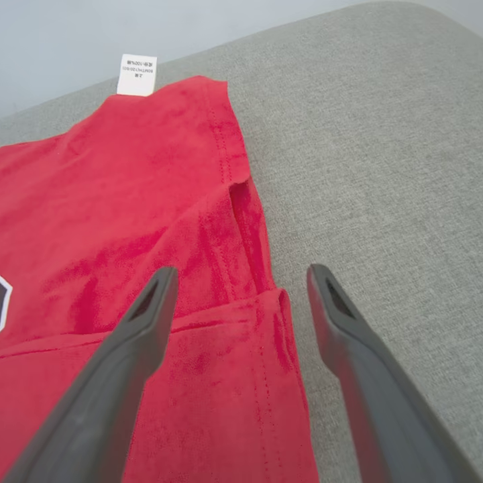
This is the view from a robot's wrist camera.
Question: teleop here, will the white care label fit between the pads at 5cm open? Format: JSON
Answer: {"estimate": true}

